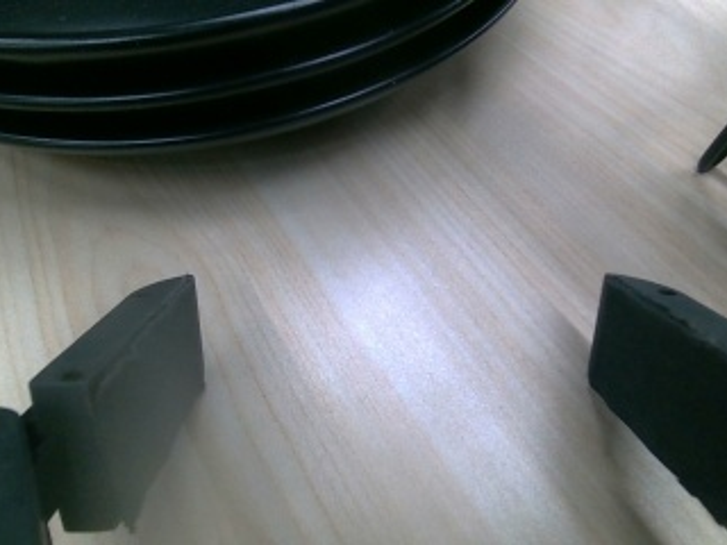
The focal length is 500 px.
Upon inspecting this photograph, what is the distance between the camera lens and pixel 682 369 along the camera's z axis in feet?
0.226

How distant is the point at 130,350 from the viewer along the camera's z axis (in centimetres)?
6.5

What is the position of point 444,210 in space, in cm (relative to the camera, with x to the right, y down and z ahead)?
(2.0, -1.5, 12.3)

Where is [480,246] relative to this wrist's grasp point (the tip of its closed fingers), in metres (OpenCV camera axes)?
(0.022, -0.012, 0.005)

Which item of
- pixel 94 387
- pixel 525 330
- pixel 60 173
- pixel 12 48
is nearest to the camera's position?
pixel 94 387

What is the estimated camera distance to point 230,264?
0.378 feet

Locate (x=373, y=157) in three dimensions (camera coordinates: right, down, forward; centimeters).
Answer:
(0.3, -3.0, 13.1)

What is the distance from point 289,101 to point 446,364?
0.217ft

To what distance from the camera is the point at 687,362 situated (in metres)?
0.068

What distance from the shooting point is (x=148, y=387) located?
6.9 centimetres

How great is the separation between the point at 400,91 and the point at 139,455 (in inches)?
4.58

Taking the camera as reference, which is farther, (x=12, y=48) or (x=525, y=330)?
(x=525, y=330)

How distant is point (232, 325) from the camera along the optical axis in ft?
0.354

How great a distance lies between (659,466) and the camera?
9.3 centimetres

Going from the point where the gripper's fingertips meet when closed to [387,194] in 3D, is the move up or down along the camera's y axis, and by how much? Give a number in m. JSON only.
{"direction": "up", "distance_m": 0.026}

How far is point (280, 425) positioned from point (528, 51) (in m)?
0.130

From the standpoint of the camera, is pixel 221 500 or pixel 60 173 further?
pixel 60 173

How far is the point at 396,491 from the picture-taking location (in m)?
0.090

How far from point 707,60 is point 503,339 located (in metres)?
0.114

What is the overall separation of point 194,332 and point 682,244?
11.0 centimetres

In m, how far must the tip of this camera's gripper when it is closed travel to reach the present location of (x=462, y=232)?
0.025

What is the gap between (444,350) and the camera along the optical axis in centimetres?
10.5

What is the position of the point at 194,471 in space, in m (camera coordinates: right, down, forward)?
(-0.032, 0.038, 0.093)

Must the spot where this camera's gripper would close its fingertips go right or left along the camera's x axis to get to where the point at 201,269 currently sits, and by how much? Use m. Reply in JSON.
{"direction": "left", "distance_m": 0.044}

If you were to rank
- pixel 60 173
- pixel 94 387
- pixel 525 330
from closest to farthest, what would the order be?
pixel 94 387
pixel 525 330
pixel 60 173

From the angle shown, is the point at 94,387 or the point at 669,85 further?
the point at 669,85

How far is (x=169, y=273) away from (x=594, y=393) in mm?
96
